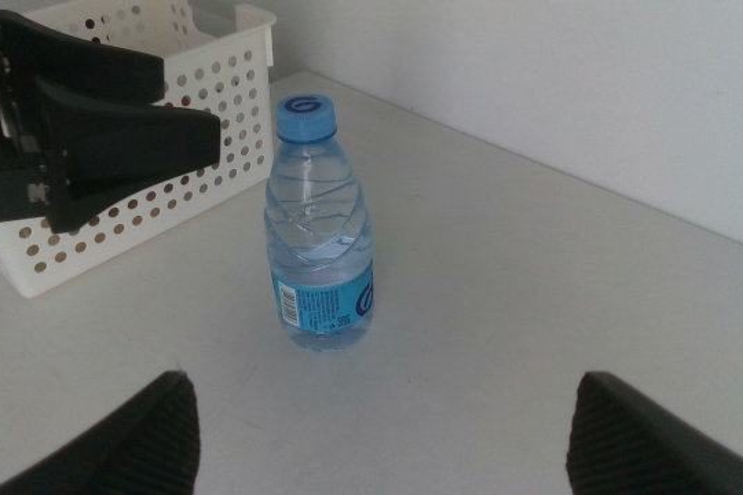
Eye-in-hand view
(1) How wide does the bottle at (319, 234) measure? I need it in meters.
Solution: 0.061 meters
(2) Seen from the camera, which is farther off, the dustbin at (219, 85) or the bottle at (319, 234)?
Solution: The dustbin
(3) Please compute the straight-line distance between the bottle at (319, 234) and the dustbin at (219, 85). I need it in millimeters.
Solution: 209 millimeters
